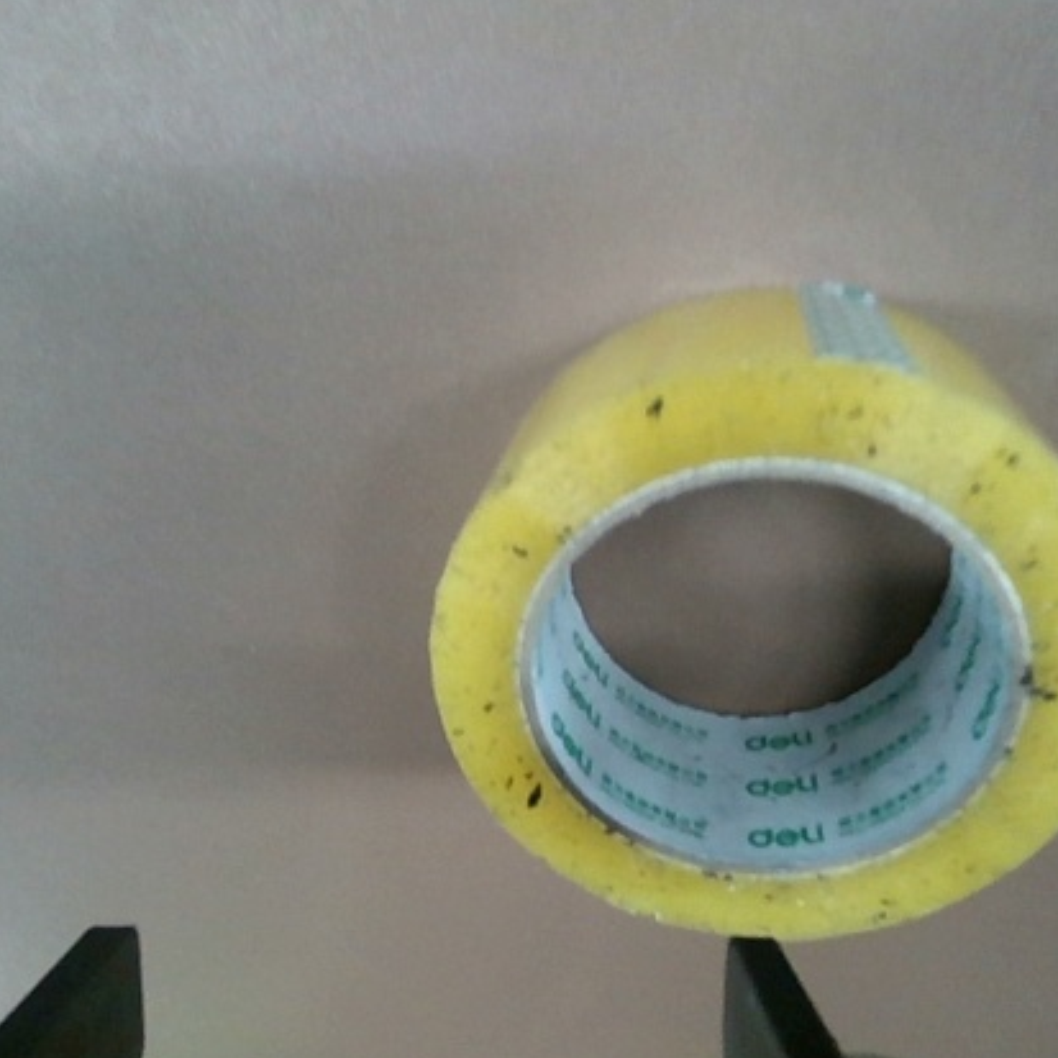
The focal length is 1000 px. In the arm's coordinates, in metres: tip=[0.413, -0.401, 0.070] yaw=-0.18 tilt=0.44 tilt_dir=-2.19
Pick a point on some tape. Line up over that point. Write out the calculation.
Tape: pixel (856, 813)
Where the gripper would land: (517, 727)
Offset right in the picture: about 0.071 m
Offset up in the picture: about 0.010 m, after correcting for the viewing angle (in raw pixels, the point is below the landing spot)
Picture right, in the arm's axes = (cos(yaw), sin(yaw)) = (cos(-0.18), sin(-0.18)) = (0.984, -0.179)
Picture up, in the arm's axes = (-sin(yaw), cos(yaw)) = (0.179, 0.984)
Move = offset right * picture right + offset up * picture up = 0.071 * (0.984, -0.179) + 0.010 * (0.179, 0.984) = (0.072, -0.003) m
Goal = tip + move = (0.413, -0.401) + (0.072, -0.003) = (0.485, -0.404) m
Length of the move = sqrt(0.072^2 + (-0.003)^2) = 0.072 m
Lined up before the move (within 0.02 m)? 0.072 >= 0.02, so no
